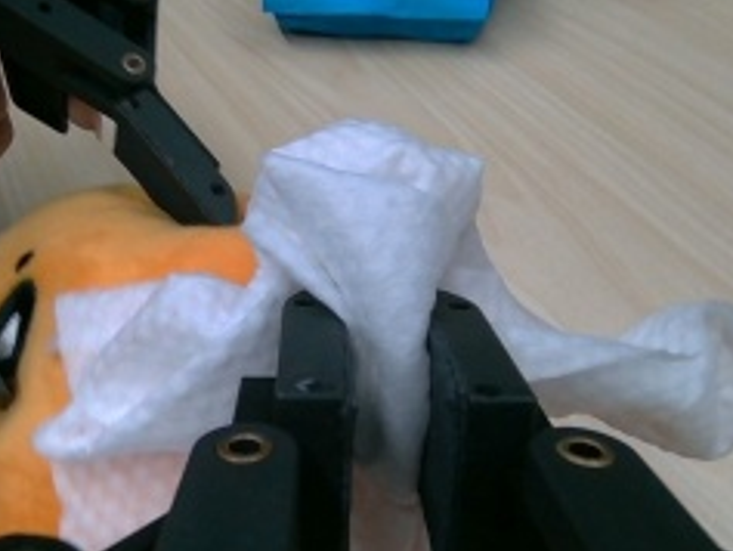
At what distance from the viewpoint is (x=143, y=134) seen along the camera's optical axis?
0.478 feet

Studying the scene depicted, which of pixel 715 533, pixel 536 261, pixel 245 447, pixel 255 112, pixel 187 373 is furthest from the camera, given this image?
pixel 255 112

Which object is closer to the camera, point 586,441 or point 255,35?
point 586,441

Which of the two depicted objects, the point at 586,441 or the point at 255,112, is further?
the point at 255,112

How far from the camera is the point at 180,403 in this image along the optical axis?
90mm

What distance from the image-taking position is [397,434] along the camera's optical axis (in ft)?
0.29

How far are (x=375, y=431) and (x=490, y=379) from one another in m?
0.02

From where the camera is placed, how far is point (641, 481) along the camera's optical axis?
0.06 m

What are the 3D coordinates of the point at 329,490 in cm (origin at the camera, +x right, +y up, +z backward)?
(-0.4, -2.3, -7.1)

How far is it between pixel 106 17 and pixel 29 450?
10.9 centimetres

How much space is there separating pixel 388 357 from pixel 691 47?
1.036 feet

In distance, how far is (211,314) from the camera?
0.09 m

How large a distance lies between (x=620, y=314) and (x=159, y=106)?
0.548 ft

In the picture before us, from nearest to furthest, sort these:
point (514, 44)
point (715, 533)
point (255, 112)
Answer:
point (715, 533) → point (255, 112) → point (514, 44)

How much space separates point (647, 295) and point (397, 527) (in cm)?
17.8

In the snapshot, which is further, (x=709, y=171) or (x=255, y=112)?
(x=255, y=112)

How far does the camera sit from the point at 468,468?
72 mm

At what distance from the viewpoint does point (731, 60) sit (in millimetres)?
331

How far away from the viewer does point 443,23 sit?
0.33 metres

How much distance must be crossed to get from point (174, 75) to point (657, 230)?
0.23 m

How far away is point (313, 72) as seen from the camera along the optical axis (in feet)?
1.09

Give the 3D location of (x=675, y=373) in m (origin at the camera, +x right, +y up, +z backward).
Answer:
(0.042, -0.013, -0.095)

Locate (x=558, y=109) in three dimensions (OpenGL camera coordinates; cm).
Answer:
(8.5, 7.4, -31.0)
